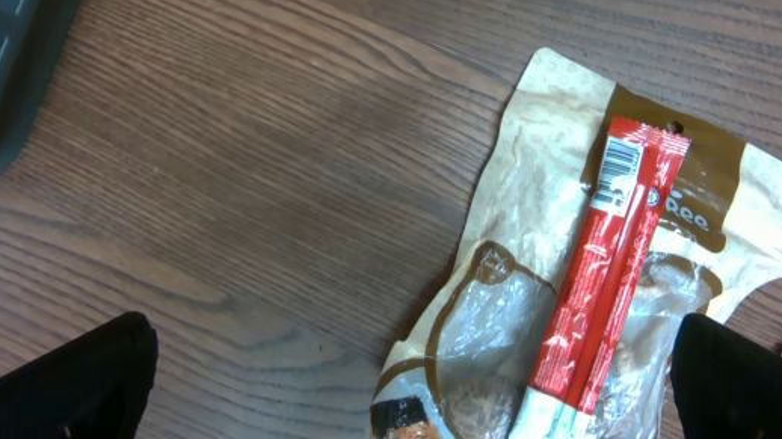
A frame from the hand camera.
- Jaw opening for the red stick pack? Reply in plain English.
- Just about 2.9 centimeters.
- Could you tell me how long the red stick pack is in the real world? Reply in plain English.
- Approximately 12.5 centimeters.
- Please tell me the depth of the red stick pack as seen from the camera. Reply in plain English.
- Looks like 21.4 centimeters.
